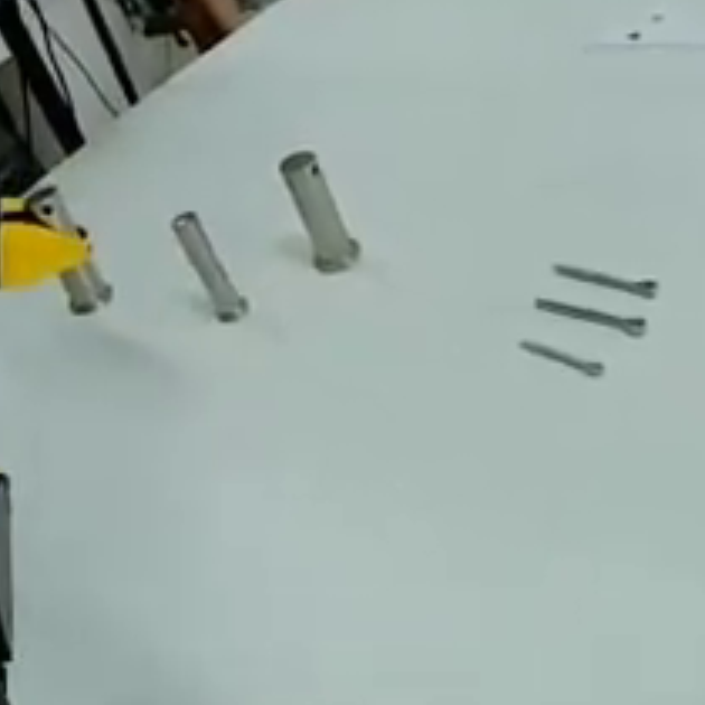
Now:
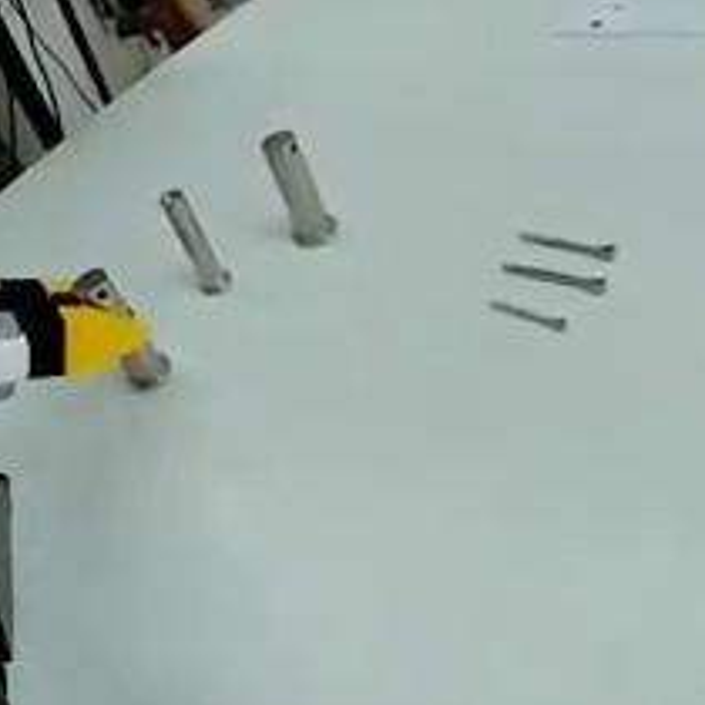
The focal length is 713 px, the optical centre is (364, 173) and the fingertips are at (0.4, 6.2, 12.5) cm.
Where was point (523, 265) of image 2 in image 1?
[558, 301]
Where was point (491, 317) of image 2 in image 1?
[523, 358]
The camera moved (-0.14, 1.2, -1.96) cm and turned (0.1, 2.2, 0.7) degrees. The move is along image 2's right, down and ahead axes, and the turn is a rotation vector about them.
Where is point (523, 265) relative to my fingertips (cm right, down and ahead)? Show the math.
Same point in image 1: (558, 301)
Lens distortion: small
Corrected for the turn = (558, 301) rotated by (-0.1, -2.2, -0.7) degrees = (530, 299)
Shift in y = 299 − 265 = 34 px
Pixels from centre = 299 − 173 = 126 px
Depth = (focal length × move down − pixels from centre × move ahead) / shift = (713 × 1.2 − 126 × (-1.96)) / 34 = (855.6 − (-246.96)) / 34 = 1102.56 / 34 = 32.4 cm
Right of the camera ≈ 7.4 cm
Down from the camera ≈ 4.3 cm
From the fingertips = (right, down, depth) − fingertips = (7.4, 4.3, 32.4) − (0.4, 6.2, 12.5) = (7.0, -1.9, 19.9) cm
Between the fingers? no
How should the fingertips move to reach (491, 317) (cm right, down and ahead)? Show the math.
Same point in image 1: (523, 358)
Lens distortion: too large to triangulate
Depth by eye ≈ 31.3 cm
Right of the camera ≈ 5.7 cm
Down from the camera ≈ 6.5 cm
From the fingertips = (right, down, depth) − fingertips = (5.7, 6.5, 31.3) − (0.4, 6.2, 12.5) = (5.3, 0.3, 18.8) cm
Between the fingers? no
